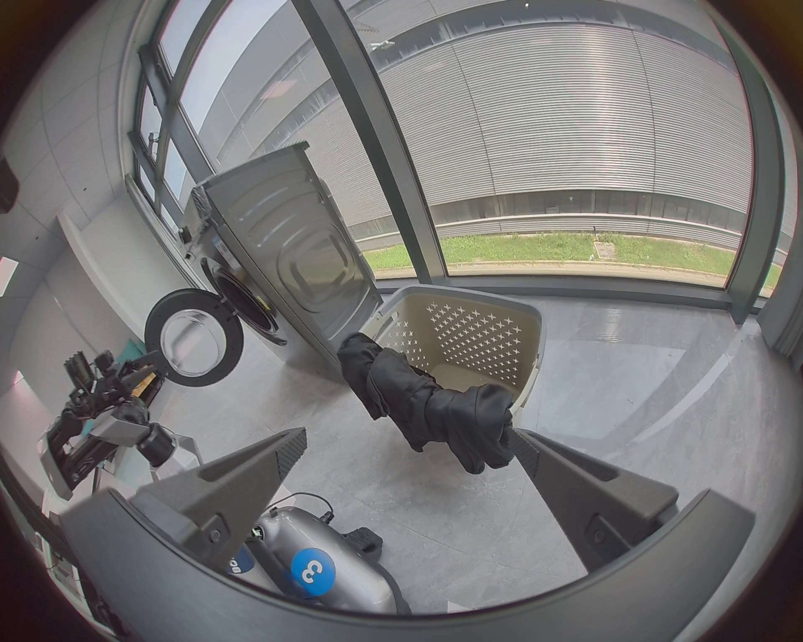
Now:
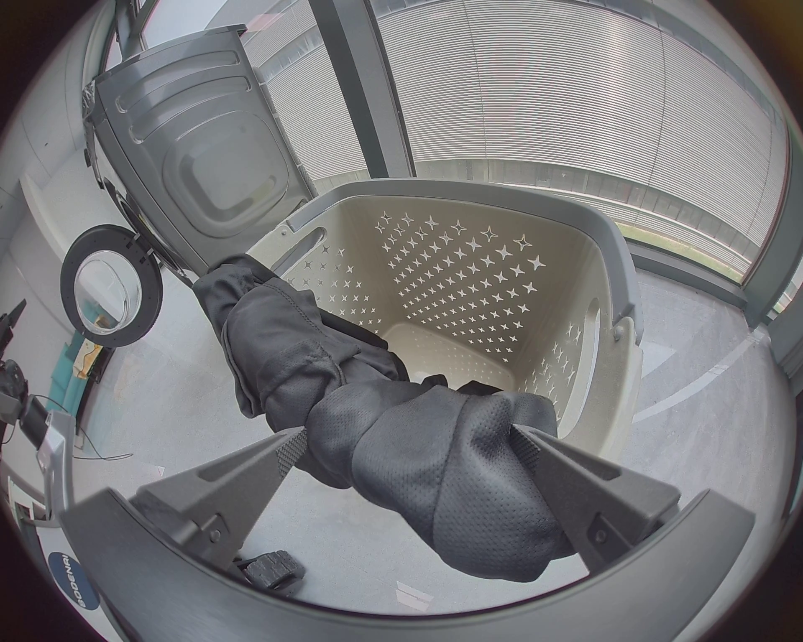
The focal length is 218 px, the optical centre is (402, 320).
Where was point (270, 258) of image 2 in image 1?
[371, 332]
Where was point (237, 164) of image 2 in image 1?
[322, 260]
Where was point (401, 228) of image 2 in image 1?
[443, 311]
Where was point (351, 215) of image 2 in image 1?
[412, 304]
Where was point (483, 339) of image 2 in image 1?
[497, 371]
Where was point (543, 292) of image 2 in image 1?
[525, 343]
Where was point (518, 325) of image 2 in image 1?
[516, 361]
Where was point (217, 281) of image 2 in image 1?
[362, 351]
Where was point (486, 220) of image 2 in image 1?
[489, 310]
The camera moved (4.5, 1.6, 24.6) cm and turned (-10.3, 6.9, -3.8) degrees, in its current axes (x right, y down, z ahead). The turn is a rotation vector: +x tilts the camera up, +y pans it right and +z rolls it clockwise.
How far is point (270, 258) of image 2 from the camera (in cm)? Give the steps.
In image 1: (371, 332)
Lens distortion: too large to triangulate
Depth by eye: about 26.9 cm
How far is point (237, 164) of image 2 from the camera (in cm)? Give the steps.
In image 1: (322, 260)
Lens distortion: too large to triangulate
Depth by eye: about 34.2 cm
